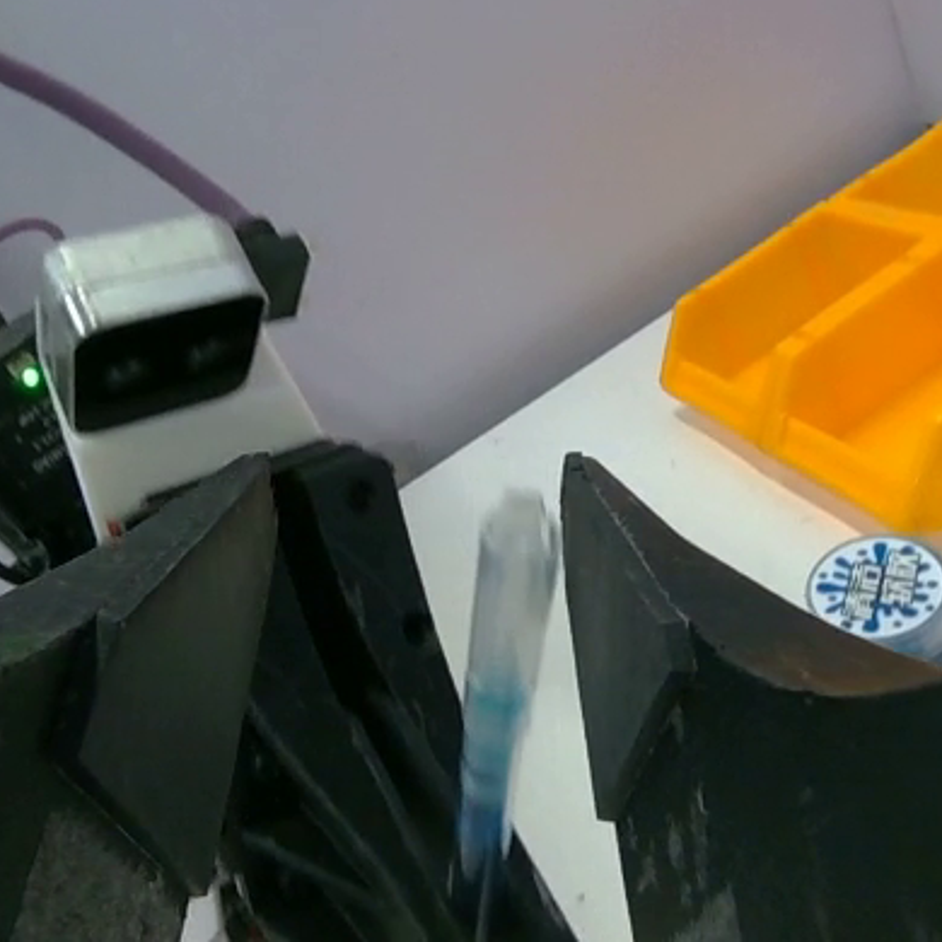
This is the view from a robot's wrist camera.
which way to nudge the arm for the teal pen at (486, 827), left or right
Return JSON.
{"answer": "right"}
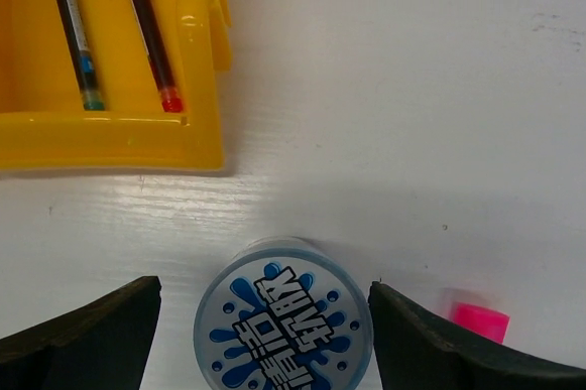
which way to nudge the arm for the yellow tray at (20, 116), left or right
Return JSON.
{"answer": "left"}
